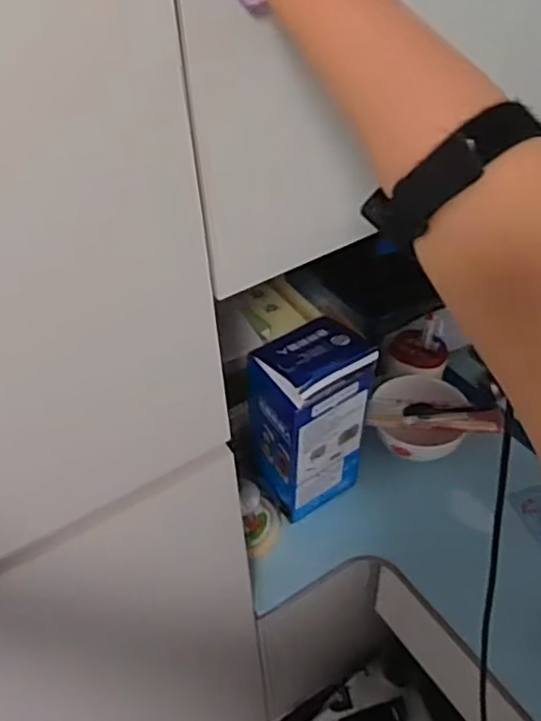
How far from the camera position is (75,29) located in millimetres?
432

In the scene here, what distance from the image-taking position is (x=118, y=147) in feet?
1.551

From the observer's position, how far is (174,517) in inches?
24.25

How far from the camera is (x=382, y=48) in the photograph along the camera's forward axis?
0.298 m

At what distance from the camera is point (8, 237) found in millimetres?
456

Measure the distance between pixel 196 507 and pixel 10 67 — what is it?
1.331 feet

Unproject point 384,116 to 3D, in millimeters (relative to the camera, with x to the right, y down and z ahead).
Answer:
(53, -114, 300)

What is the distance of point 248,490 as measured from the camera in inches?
33.04

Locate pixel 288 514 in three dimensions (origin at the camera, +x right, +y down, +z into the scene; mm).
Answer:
(25, 209, 886)

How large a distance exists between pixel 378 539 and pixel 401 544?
0.031m

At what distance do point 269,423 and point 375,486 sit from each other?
8.20 inches

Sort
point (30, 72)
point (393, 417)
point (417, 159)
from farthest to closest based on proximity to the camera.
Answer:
point (393, 417), point (30, 72), point (417, 159)

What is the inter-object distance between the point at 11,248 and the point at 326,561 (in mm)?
586

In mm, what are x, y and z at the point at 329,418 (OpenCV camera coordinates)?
(70, 70, 776)

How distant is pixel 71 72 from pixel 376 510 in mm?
668

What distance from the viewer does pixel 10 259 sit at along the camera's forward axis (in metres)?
0.461

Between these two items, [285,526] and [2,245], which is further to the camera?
[285,526]

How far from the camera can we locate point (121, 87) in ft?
1.506

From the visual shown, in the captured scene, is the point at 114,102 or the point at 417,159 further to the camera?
the point at 114,102

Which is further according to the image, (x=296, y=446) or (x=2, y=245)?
(x=296, y=446)

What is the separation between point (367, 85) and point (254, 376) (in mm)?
491

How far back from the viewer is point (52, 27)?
1.396 ft

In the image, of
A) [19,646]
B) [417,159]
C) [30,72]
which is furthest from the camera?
[19,646]
